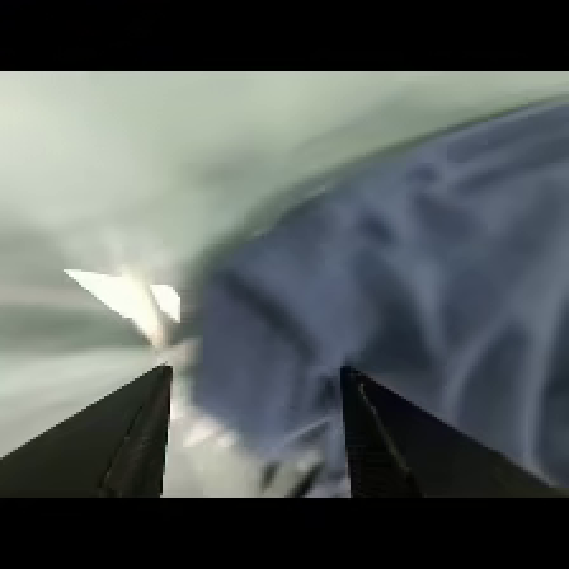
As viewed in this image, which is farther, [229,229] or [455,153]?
[455,153]

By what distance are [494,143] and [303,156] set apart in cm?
9.1

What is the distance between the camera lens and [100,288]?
152mm

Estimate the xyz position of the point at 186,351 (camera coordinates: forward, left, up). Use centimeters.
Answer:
(18.6, 2.4, -1.8)

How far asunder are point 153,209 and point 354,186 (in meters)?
0.067

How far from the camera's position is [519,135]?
0.225 metres

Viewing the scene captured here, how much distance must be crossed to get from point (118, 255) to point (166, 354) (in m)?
0.044

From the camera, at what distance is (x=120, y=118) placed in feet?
0.410

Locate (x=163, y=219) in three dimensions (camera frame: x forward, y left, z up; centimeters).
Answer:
(14.9, 2.5, 1.8)

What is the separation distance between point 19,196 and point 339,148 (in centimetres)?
8.8

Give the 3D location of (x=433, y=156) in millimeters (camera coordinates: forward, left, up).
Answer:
(200, -55, 45)

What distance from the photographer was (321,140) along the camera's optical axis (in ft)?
0.540

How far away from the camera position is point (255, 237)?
0.570 ft

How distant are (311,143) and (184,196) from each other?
0.127 feet

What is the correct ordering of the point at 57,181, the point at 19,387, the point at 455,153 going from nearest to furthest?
the point at 57,181 → the point at 19,387 → the point at 455,153

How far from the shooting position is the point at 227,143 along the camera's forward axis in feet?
0.479

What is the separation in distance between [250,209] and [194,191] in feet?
0.071

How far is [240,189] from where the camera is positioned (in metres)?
0.158

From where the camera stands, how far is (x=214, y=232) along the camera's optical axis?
0.532 feet

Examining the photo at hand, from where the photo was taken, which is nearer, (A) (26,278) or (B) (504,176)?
(A) (26,278)

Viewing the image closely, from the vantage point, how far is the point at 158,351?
180mm

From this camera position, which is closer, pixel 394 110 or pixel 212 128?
pixel 212 128

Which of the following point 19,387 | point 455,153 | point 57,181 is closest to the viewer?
point 57,181
